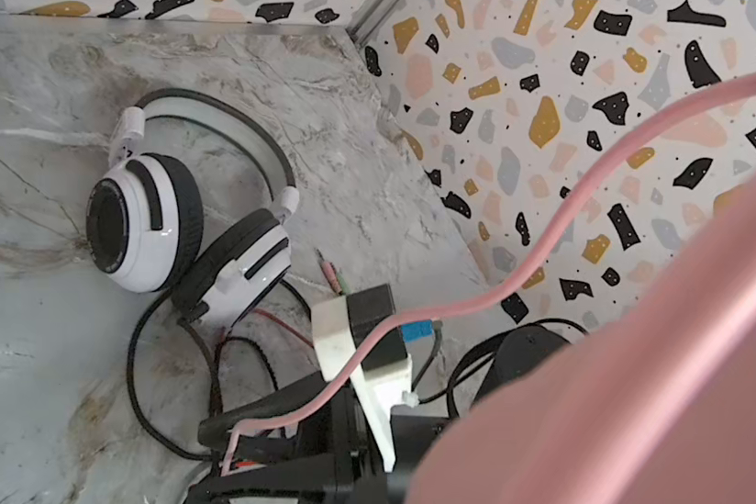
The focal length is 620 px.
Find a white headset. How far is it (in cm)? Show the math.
Position in the image: (146, 209)
Endpoints: (106, 172), (288, 243)
Span in the image = sqrt((288 - 106)**2 + (243 - 172)**2) = 195 px
Actual span ~ 14.4 cm
Depth = focal length * actual span / span in the image = 620 * 14.4 / 195 = 45.8 cm
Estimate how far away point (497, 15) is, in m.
0.836
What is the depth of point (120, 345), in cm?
47.4
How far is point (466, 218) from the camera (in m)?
0.912
